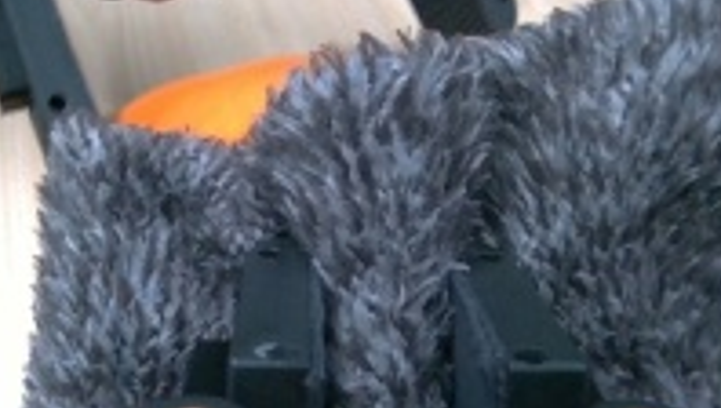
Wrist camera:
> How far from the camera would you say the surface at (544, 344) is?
From the viewpoint of this photo, the surface at (544, 344) is 76 millimeters away.
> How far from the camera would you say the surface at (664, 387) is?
From the viewpoint of this photo, the surface at (664, 387) is 100 millimeters away.
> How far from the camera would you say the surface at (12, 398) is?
From the viewpoint of this photo, the surface at (12, 398) is 213 millimeters away.
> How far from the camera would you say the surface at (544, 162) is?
From the viewpoint of this photo, the surface at (544, 162) is 94 millimeters away.
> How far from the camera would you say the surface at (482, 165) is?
From the viewpoint of this photo, the surface at (482, 165) is 93 millimeters away.
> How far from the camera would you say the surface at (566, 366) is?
From the viewpoint of this photo, the surface at (566, 366) is 72 millimeters away.
